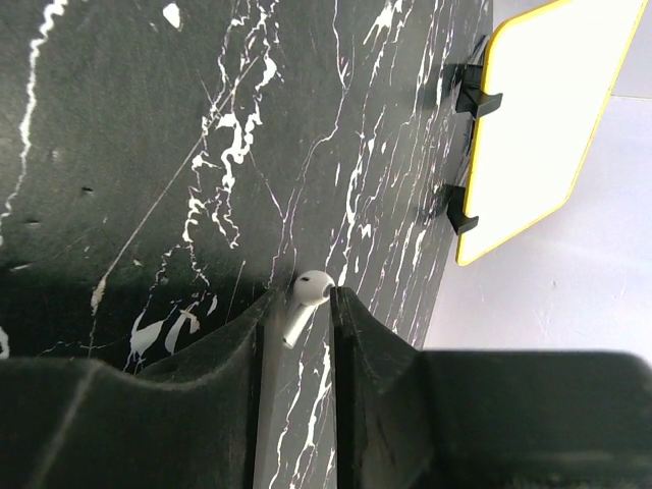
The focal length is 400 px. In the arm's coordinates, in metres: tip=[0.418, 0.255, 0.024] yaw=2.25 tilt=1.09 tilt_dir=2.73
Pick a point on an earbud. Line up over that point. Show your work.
Earbud: pixel (308, 289)
Spot straight below the gripper: (278, 285)
Error right in the picture ≈ 0.012 m
Error up in the picture ≈ -0.006 m
Picture right, in the arm's axes = (cos(yaw), sin(yaw)) = (cos(2.25), sin(2.25)) = (-0.628, 0.778)
Picture up, in the arm's axes = (-sin(yaw), cos(yaw)) = (-0.778, -0.628)
Move = error right × picture right + error up × picture up = 0.012 × (-0.628, 0.778) + (-0.006) × (-0.778, -0.628) = (-0.003, 0.013) m
Goal = tip + move = (0.418, 0.255) + (-0.003, 0.013) = (0.415, 0.268) m
Length of the move = √((-0.003)² + 0.013²) = 0.013 m
Already lined up (within 0.02 m)? 0.013 < 0.02, so yes
